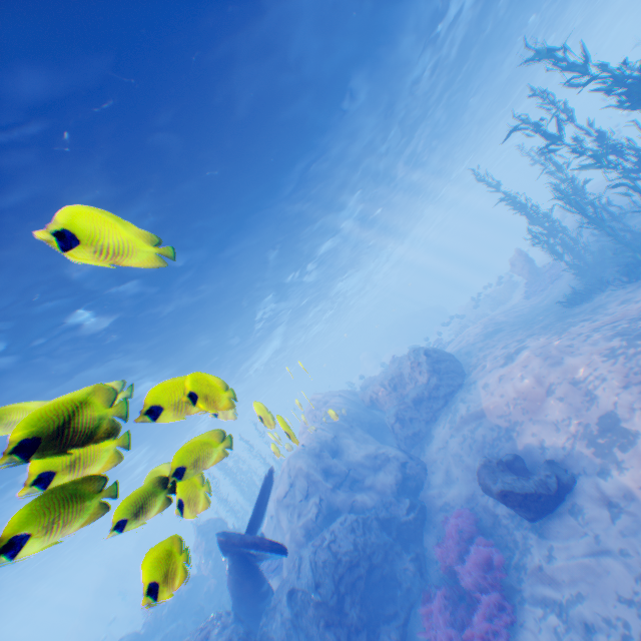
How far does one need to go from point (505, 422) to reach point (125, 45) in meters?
14.3

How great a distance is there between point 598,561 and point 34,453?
31.8 feet

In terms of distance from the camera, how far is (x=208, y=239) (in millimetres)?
13273

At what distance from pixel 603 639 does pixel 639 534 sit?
1996 mm

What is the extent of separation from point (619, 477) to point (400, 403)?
9168 millimetres

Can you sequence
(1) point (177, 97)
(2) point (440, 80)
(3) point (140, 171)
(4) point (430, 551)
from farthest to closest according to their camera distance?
(2) point (440, 80) → (4) point (430, 551) → (3) point (140, 171) → (1) point (177, 97)

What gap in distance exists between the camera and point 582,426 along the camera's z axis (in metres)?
8.41

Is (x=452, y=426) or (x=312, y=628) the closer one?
(x=312, y=628)

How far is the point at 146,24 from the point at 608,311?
15.5 metres

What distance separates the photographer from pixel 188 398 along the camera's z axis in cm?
223

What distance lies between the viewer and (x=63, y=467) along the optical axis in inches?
80.3

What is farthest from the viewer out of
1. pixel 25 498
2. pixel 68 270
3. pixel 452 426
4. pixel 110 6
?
pixel 25 498

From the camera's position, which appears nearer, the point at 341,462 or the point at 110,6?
the point at 110,6

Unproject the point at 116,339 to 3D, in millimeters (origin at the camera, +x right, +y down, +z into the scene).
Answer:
(-8769, 797, 13789)

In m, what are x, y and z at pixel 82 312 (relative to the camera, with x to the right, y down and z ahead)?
(-8.36, -0.26, 11.26)

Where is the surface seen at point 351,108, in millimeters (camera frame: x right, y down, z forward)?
(1293, -8969, 13570)

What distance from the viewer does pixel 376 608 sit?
10031mm

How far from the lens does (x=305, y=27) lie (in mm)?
9242

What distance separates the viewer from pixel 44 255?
871 centimetres

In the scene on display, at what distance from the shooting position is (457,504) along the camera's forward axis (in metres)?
10.9

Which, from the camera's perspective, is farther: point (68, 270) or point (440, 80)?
point (440, 80)

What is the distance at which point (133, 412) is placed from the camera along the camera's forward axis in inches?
826

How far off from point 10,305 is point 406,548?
14.8 metres
